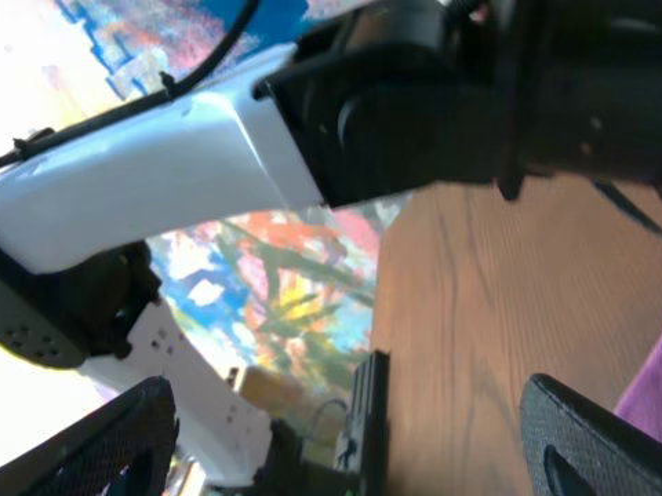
Operator: Please tell me the depth of the spot at pixel x=586, y=57 as seen from the camera.
(A) 0.138 metres (B) 0.085 metres
Robot: (A)
Operator: Between the spot at pixel x=91, y=456 and the spot at pixel x=7, y=306, how much farther out is the latter?
(A) 0.117 metres (B) 0.180 metres
Robot: (B)
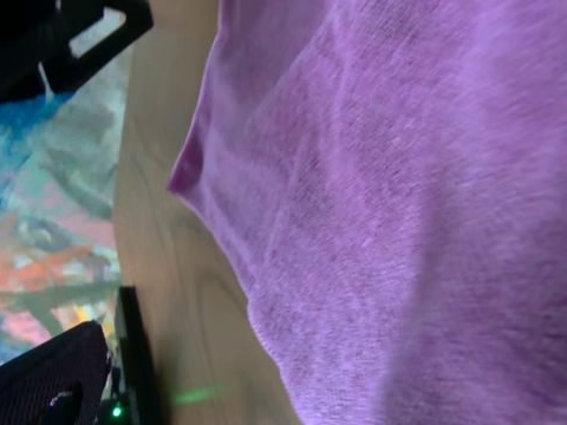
Operator: Please tell me the depth of the spot at pixel x=196, y=315 as seen from the camera.
(A) 0.298 metres (B) 0.138 metres
Robot: (A)
Operator: Between the spot at pixel x=543, y=152 and the spot at pixel x=422, y=320, how much farther out is the latter?
(A) 0.013 metres (B) 0.040 metres (C) 0.023 metres (D) 0.008 metres
Robot: (C)
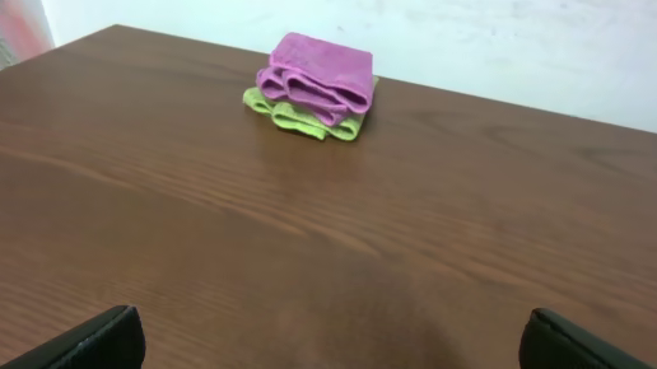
Operator: Please tell me the depth of the spot at pixel x=126, y=41 as seen from the camera.
(A) 0.328 metres (B) 0.460 metres (C) 0.233 metres (D) 0.646 metres
Robot: (D)
Operator: Between the spot at pixel x=149, y=345 and the spot at pixel x=600, y=303, how much farther out is the latter?
(A) 0.115 metres (B) 0.056 metres (C) 0.080 metres (D) 0.165 metres
Robot: (B)
